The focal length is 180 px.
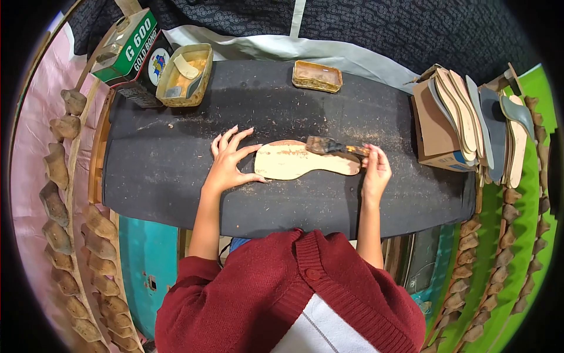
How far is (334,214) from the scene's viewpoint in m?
0.403

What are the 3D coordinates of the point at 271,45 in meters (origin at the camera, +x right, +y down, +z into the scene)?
(-0.054, -0.469, 0.538)

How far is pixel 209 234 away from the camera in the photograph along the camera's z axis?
0.332 meters

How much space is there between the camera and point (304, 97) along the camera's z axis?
0.437m

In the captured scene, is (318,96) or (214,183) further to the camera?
(318,96)

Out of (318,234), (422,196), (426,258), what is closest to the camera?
(318,234)

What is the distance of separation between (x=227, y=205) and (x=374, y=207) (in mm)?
317

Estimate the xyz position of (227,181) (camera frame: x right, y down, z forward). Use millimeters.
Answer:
(-117, 13, 342)

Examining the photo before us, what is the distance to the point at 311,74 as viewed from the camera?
1.386 feet

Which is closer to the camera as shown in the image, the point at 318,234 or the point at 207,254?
the point at 318,234

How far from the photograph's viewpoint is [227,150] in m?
0.346

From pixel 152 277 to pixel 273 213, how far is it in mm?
733

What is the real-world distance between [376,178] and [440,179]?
37.1cm

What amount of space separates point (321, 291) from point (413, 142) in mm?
531

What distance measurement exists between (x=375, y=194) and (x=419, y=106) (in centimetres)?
32.1

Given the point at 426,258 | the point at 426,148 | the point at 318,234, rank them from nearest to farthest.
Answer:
the point at 318,234 < the point at 426,148 < the point at 426,258

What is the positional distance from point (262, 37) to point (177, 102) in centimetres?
39.5

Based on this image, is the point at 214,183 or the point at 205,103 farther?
the point at 205,103

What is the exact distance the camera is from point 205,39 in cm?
50.1

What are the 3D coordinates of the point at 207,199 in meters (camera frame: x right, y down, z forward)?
(-0.157, 0.049, 0.334)

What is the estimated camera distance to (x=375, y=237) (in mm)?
343

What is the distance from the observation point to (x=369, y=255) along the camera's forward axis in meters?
0.342

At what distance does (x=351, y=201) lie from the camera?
0.411 meters
